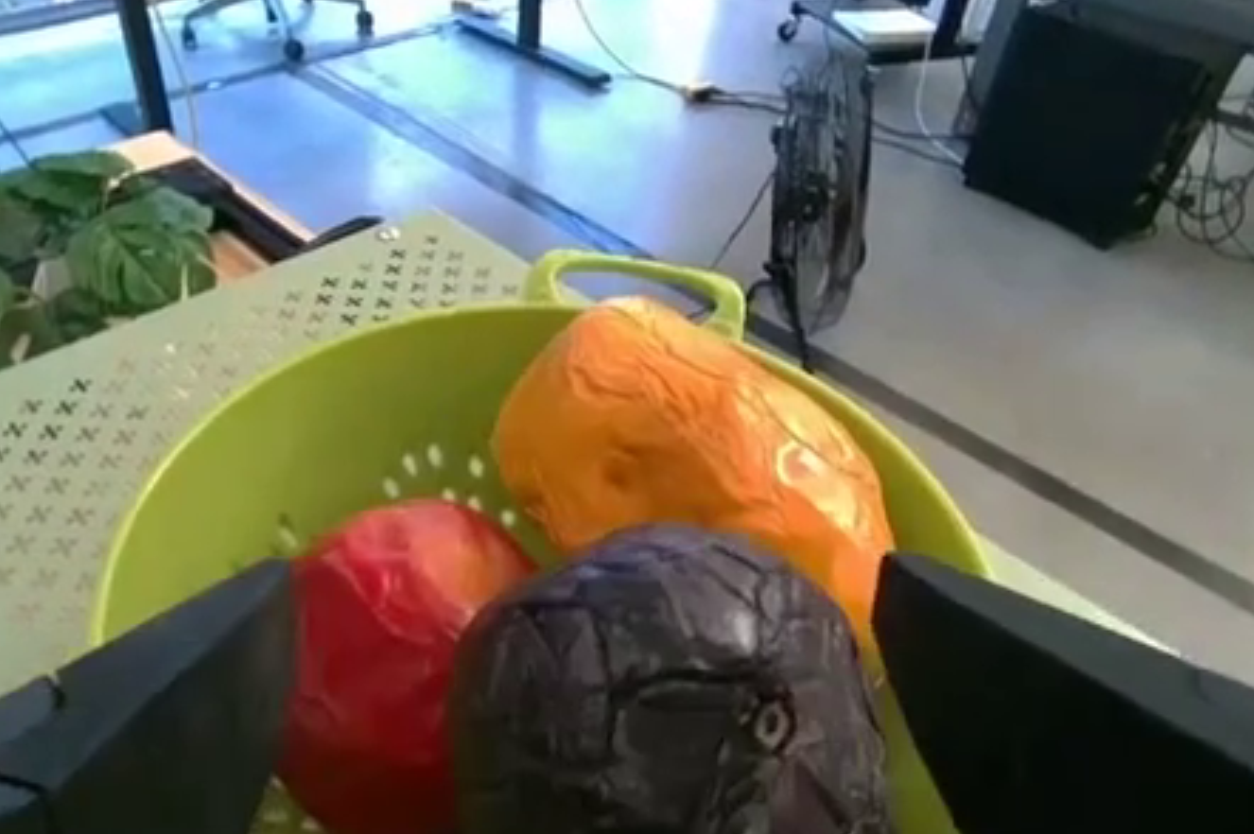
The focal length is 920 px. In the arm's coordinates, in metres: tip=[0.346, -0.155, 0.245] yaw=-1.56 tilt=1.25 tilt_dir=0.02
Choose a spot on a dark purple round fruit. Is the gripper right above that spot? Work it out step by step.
Dark purple round fruit: pixel (670, 730)
Where the gripper would land: (604, 608)
Offset right in the image ≈ 0.007 m
Offset up in the image ≈ -0.016 m
Image right, in the arm's axes = (cos(yaw), sin(yaw)) = (cos(-1.56), sin(-1.56)) = (0.011, -1.000)
Image up, in the arm's axes = (-sin(yaw), cos(yaw)) = (1.000, 0.011)
Move = offset right × image right + offset up × image up = 0.007 × (0.011, -1.000) + (-0.016) × (1.000, 0.011) = (-0.016, -0.007) m
Goal = tip + move = (0.346, -0.155) + (-0.016, -0.007) = (0.330, -0.162) m
Length of the move = √((-0.016)² + (-0.007)²) = 0.017 m
Lined up (within 0.02 m)? 0.017 < 0.02, so yes
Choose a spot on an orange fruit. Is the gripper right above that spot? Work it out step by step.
Orange fruit: pixel (702, 446)
Where the gripper would land: (604, 608)
Offset right in the image ≈ 0.022 m
Offset up in the image ≈ 0.049 m
Image right, in the arm's axes = (cos(yaw), sin(yaw)) = (cos(-1.56), sin(-1.56)) = (0.011, -1.000)
Image up, in the arm's axes = (-sin(yaw), cos(yaw)) = (1.000, 0.011)
Move = offset right × image right + offset up × image up = 0.022 × (0.011, -1.000) + 0.049 × (1.000, 0.011) = (0.049, -0.021) m
Goal = tip + move = (0.346, -0.155) + (0.049, -0.021) = (0.395, -0.176) m
Length of the move = √(0.049² + (-0.021)²) = 0.053 m
Lined up (within 0.02 m)? 0.053 ≥ 0.02, so no
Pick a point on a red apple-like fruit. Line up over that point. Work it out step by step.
Red apple-like fruit: pixel (373, 673)
Where the gripper would land: (604, 608)
Offset right in the image ≈ -0.034 m
Offset up in the image ≈ 0.016 m (as if seen from straight overhead; perspective puts the point's pixel below the landing spot)
Image right, in the arm's axes = (cos(yaw), sin(yaw)) = (cos(-1.56), sin(-1.56)) = (0.011, -1.000)
Image up, in the arm's axes = (-sin(yaw), cos(yaw)) = (1.000, 0.011)
Move = offset right × image right + offset up × image up = -0.034 × (0.011, -1.000) + 0.016 × (1.000, 0.011) = (0.016, 0.034) m
Goal = tip + move = (0.346, -0.155) + (0.016, 0.034) = (0.362, -0.121) m
Length of the move = √(0.016² + 0.034²) = 0.038 m
Lined up to begin with (within 0.02 m)? 0.038 ≥ 0.02, so no
